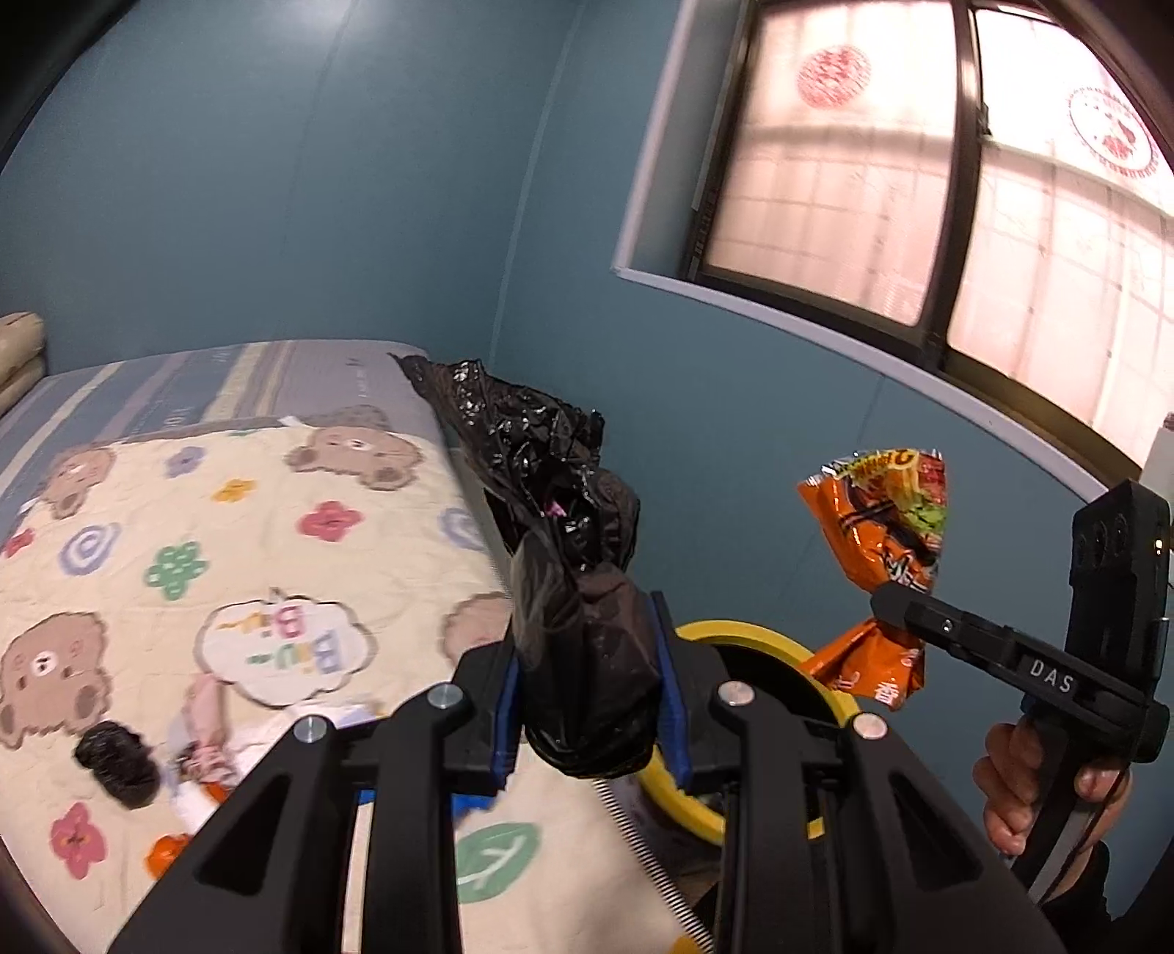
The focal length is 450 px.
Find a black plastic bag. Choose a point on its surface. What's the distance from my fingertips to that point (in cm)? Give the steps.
Where the fingertips would meet: pixel (586, 615), depth ≈ 13.1 cm
Black plastic bag: pixel (585, 637), depth ≈ 9.1 cm
Forward = object depth - fingertip depth = 9.1 - 13.1 = -4.0 cm
Right of the fingertips ≈ 0.0 cm
Down from the fingertips ≈ -0.6 cm
Straight-line distance = √(forward² + right² + down²) = √((-4.0)² + 0.0² + (-0.6)²) = 4.0 cm
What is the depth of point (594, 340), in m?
1.04
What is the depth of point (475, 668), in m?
0.09
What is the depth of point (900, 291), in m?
0.55
